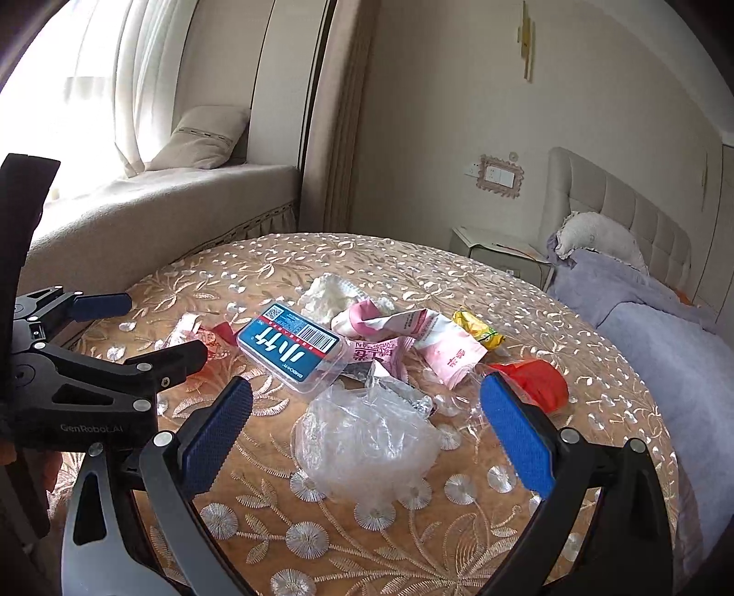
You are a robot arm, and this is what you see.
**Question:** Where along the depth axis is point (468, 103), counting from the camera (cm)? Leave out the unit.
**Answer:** 115.1

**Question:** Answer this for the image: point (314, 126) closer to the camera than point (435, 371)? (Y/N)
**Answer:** N

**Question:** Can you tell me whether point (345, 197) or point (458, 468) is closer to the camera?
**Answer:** point (458, 468)

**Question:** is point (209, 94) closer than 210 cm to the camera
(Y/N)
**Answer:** Y

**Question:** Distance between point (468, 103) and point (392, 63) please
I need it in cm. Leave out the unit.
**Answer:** 45.0

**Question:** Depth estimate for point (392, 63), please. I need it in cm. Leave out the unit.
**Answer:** 107.0

